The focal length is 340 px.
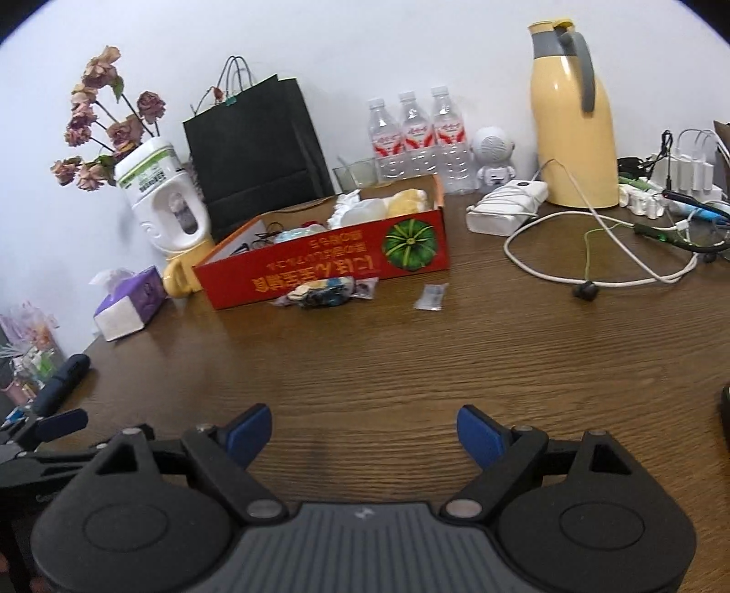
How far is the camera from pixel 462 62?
0.49 metres

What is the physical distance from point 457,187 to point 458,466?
0.59m

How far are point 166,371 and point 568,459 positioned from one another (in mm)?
390

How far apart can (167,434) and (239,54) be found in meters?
0.74

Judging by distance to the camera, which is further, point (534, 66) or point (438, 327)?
point (534, 66)

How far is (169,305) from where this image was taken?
0.53m

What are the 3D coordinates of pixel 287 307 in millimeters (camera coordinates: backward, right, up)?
(-384, -91, 24)

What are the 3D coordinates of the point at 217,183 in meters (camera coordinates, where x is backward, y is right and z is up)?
(-0.607, -0.305, 0.299)

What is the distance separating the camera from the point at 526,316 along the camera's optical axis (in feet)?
0.85

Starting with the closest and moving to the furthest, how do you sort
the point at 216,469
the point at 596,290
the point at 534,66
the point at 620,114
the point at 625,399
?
the point at 216,469, the point at 625,399, the point at 596,290, the point at 534,66, the point at 620,114

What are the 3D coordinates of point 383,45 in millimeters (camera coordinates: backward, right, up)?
(-490, 35, 553)

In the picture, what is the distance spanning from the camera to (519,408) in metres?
0.19

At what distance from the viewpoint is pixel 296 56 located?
1.704 ft

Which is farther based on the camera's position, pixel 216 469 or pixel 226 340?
pixel 226 340

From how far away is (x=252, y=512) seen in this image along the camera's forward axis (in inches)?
2.12

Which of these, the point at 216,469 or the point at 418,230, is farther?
the point at 418,230

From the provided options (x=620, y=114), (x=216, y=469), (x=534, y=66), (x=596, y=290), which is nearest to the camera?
(x=216, y=469)

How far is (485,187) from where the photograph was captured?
23.44 inches

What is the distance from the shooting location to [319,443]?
8.28 inches

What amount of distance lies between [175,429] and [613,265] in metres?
0.45

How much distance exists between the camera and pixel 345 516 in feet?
0.18

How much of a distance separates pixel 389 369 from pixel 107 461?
0.21m

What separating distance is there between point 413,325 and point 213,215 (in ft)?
1.85
